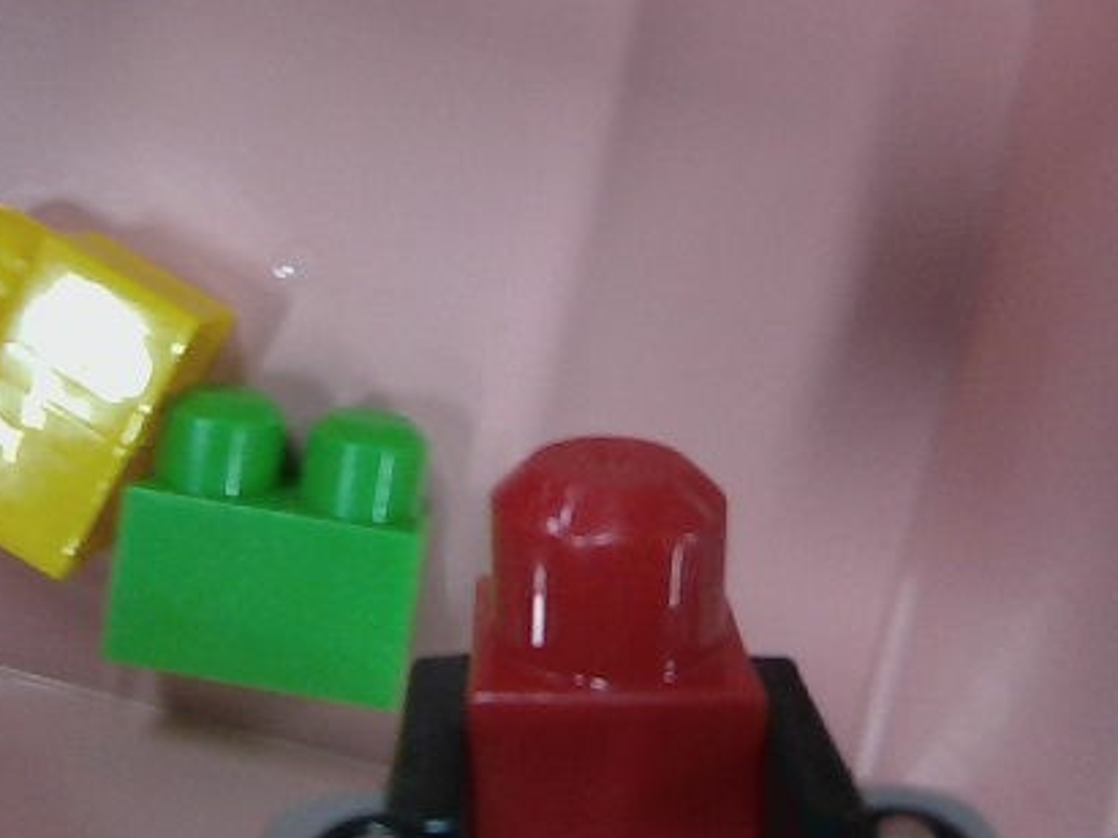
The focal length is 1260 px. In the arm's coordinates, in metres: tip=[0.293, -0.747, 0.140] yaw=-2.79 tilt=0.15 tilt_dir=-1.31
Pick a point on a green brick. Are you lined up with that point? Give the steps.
Green brick: pixel (265, 578)
Where the gripper would land: (602, 736)
Error right in the picture ≈ -0.062 m
Error up in the picture ≈ 0.002 m
Picture right, in the arm's axes = (cos(yaw), sin(yaw)) = (cos(-2.79), sin(-2.79)) = (-0.939, -0.344)
Picture up, in the arm's axes = (-sin(yaw), cos(yaw)) = (0.344, -0.939)
Move = error right × picture right + error up × picture up = -0.062 × (-0.939, -0.344) + 0.002 × (0.344, -0.939) = (0.059, 0.019) m
New position = tip + move = (0.293, -0.747) + (0.059, 0.019) = (0.352, -0.728) m
Distance to move = √(0.059² + 0.019²) = 0.062 m
Lined up (within 0.02 m)? 0.062 ≥ 0.02, so no
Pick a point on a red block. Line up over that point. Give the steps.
Red block: pixel (616, 700)
Where the gripper would land: (602, 736)
Error right in the picture ≈ -0.001 m
Error up in the picture ≈ 0.013 m
Picture right, in the arm's axes = (cos(yaw), sin(yaw)) = (cos(-2.79), sin(-2.79)) = (-0.939, -0.344)
Picture up, in the arm's axes = (-sin(yaw), cos(yaw)) = (0.344, -0.939)
Move = error right × picture right + error up × picture up = -0.001 × (-0.939, -0.344) + 0.013 × (0.344, -0.939) = (0.005, -0.012) m
New position = tip + move = (0.293, -0.747) + (0.005, -0.012) = (0.298, -0.759) m
Distance to move = √(0.005² + (-0.012)²) = 0.013 m
Lined up before the move (within 0.02 m)? 0.013 < 0.02, so yes
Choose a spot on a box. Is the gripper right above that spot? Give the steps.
Box: pixel (765, 47)
Where the gripper would land: (602, 736)
Error right in the picture ≈ 0.050 m
Error up in the picture ≈ 0.116 m
Picture right, in the arm's axes = (cos(yaw), sin(yaw)) = (cos(-2.79), sin(-2.79)) = (-0.939, -0.344)
Picture up, in the arm's axes = (-sin(yaw), cos(yaw)) = (0.344, -0.939)
Move = error right × picture right + error up × picture up = 0.050 × (-0.939, -0.344) + 0.116 × (0.344, -0.939) = (-0.007, -0.126) m
New position = tip + move = (0.293, -0.747) + (-0.007, -0.126) = (0.286, -0.873) m
Distance to move = √((-0.007)² + (-0.126)²) = 0.126 m
Lined up (within 0.02 m)? 0.126 ≥ 0.02, so no
